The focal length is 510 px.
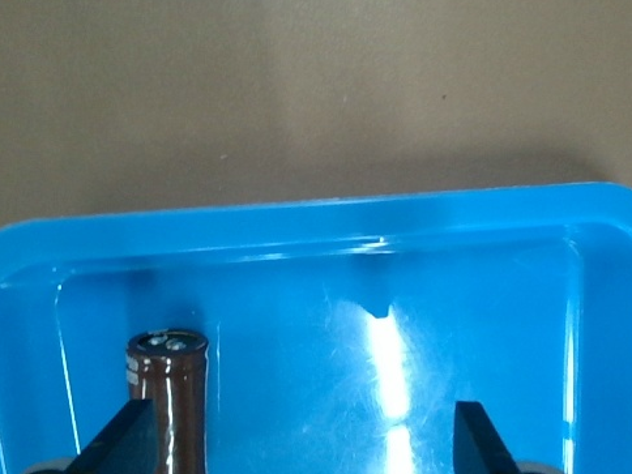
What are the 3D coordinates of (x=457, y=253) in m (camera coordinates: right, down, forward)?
(0.058, 0.007, 0.206)

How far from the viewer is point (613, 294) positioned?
0.197 metres

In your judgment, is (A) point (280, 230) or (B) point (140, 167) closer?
(A) point (280, 230)

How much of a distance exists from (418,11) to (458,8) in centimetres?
1.6

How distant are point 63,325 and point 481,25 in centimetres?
20.3

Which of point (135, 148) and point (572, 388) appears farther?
point (572, 388)

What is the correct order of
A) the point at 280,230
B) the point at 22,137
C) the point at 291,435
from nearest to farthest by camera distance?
1. the point at 280,230
2. the point at 22,137
3. the point at 291,435

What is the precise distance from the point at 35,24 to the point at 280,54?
9.0 centimetres

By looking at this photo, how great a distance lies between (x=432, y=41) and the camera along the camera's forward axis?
0.642 ft

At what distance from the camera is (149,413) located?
0.148 meters

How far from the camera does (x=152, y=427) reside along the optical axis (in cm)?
15.1

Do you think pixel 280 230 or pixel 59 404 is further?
pixel 59 404

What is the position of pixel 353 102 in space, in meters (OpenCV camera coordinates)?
(0.015, -0.053, 0.198)

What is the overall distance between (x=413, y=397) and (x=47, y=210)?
0.166 meters

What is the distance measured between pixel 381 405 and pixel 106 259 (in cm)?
12.5

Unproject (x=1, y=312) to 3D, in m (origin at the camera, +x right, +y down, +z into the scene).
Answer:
(-0.109, 0.026, 0.179)

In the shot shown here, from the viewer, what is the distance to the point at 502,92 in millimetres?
200

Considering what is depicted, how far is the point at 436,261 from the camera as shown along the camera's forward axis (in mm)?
206

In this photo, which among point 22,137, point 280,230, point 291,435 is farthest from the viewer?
point 291,435

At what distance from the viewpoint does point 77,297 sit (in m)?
0.201

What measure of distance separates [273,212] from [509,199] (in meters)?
0.082

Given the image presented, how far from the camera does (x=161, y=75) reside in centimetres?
19.3

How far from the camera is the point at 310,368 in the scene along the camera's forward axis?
210mm
